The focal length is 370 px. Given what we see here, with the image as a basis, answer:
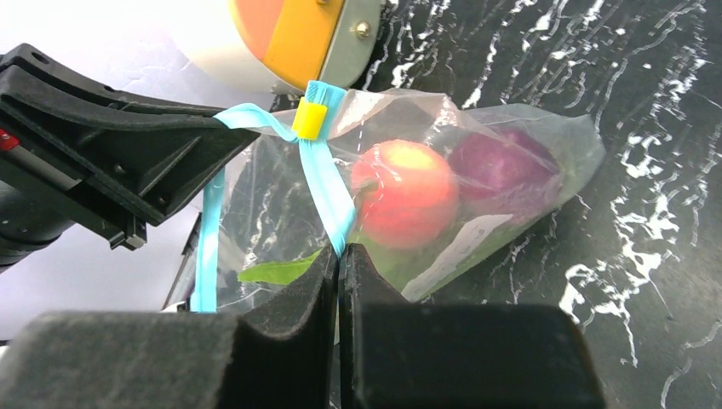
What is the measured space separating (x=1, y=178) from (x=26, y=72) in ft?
0.163

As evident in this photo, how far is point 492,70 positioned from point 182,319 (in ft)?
1.561

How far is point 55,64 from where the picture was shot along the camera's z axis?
18.9 cm

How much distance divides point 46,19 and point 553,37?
627 mm

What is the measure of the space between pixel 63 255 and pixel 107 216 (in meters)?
0.533

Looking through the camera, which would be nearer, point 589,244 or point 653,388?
point 653,388

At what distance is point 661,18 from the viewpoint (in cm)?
34.9

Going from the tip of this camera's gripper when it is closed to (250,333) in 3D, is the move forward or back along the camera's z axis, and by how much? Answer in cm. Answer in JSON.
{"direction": "back", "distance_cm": 11.6}

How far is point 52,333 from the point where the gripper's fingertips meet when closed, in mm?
119

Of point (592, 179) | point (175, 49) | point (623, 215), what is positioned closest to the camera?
point (623, 215)

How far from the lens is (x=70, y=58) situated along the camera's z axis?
0.503 metres

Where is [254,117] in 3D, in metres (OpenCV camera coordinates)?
(-0.064, -0.055, 0.221)

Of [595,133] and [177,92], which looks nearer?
[595,133]

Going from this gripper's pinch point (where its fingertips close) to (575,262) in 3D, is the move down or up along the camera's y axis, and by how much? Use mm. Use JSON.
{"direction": "down", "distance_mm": 34}

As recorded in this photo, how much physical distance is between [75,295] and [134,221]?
57.3 cm

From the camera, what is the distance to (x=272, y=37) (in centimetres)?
42.1

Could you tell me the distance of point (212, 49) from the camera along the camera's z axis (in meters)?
0.457

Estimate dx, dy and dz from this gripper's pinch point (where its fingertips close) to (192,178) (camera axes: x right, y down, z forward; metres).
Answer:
(-0.097, -0.036, 0.081)

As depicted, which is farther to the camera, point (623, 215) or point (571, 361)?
point (623, 215)

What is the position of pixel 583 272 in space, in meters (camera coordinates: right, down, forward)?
(0.207, 0.059, 0.341)

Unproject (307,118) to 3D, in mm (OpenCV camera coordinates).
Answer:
(-27, -45, 184)

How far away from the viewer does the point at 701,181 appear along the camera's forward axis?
1.003 ft

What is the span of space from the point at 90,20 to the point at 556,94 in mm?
606

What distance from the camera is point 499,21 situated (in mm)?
450

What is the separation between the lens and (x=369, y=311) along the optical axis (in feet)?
0.119

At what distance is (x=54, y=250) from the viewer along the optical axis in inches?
22.96

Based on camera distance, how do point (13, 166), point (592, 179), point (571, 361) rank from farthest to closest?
point (592, 179) > point (13, 166) > point (571, 361)
